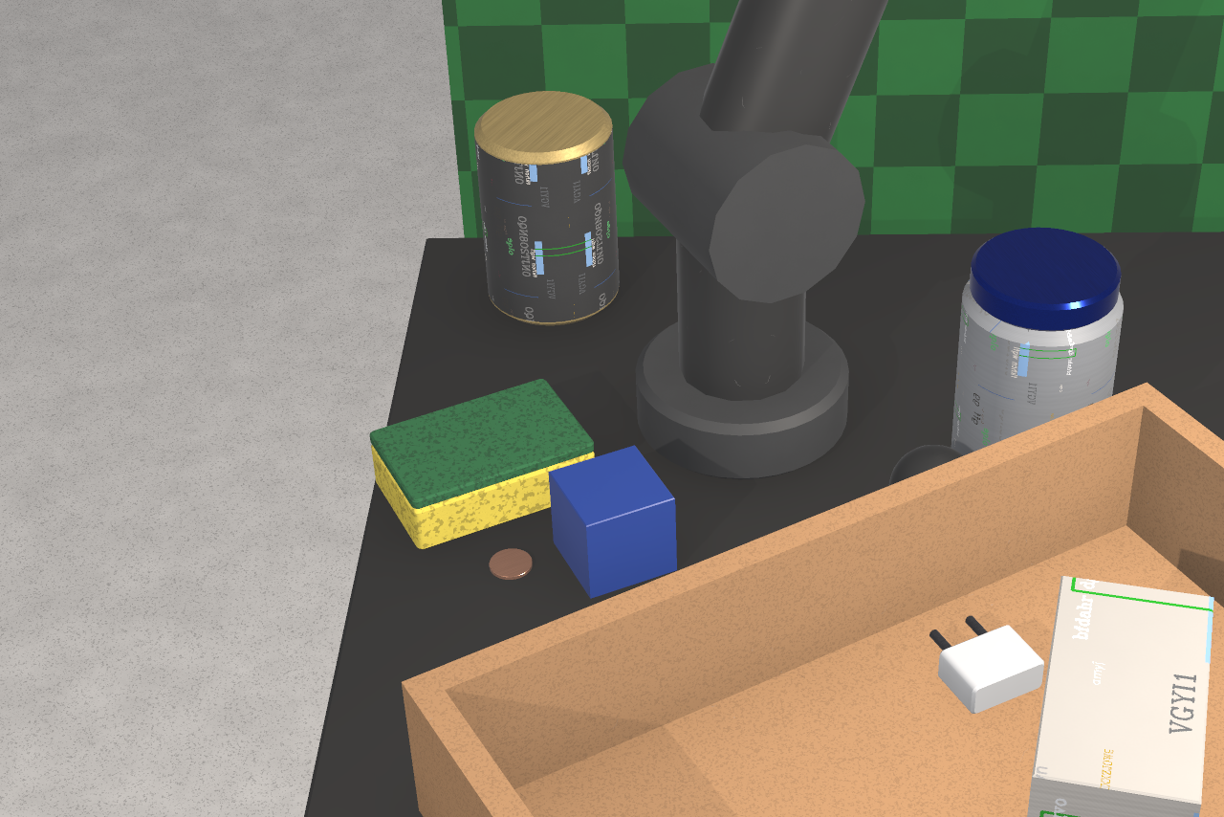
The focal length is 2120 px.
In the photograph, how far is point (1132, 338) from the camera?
1140mm

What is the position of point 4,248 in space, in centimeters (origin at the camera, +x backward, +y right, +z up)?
(-291.3, -83.5, 22.0)

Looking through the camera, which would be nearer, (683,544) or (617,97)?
(683,544)

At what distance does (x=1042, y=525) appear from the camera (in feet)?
3.218

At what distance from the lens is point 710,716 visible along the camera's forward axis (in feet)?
3.032

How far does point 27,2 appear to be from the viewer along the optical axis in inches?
138.55

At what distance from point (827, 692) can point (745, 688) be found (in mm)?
36

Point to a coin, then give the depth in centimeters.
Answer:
(511, 563), 101.0 centimeters

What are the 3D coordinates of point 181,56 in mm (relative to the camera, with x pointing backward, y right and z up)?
(-3343, -679, 554)

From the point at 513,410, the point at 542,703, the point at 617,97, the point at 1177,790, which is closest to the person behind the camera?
the point at 1177,790

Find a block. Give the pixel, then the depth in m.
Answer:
(613, 520), 0.969 m

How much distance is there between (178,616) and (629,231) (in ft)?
3.306

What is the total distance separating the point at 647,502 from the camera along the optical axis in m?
0.976

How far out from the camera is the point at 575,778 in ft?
2.947

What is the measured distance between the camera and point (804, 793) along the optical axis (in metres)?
0.886

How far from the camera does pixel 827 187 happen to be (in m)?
0.977

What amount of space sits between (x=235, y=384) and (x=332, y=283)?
239mm

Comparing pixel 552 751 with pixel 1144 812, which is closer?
pixel 1144 812

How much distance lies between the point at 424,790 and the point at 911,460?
11.29 inches
